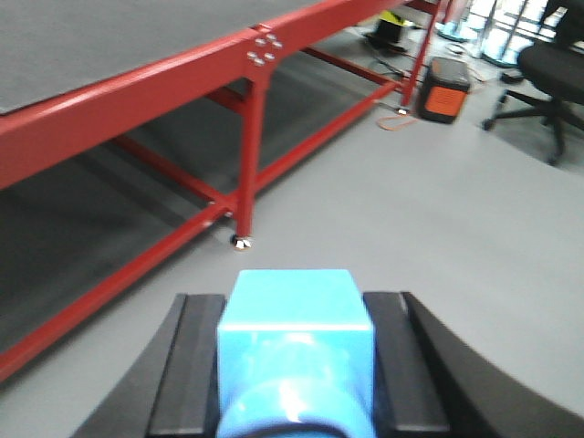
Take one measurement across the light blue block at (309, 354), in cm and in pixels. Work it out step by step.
True size ~ 3.3 cm
Opposite edges: (218, 354), (373, 354)
Apparent size = 373 - 218 = 155 px
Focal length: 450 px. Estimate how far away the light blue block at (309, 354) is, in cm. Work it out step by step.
Depth = focal length * true size / apparent size = 450 * 3.3 / 155 = 9.6 cm
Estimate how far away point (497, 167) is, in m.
2.165
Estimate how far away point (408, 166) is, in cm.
208.8
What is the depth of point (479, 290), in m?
1.575
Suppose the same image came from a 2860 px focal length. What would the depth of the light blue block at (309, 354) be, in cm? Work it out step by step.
Depth = focal length * true size / apparent size = 2860 * 3.3 / 155 = 60.9 cm
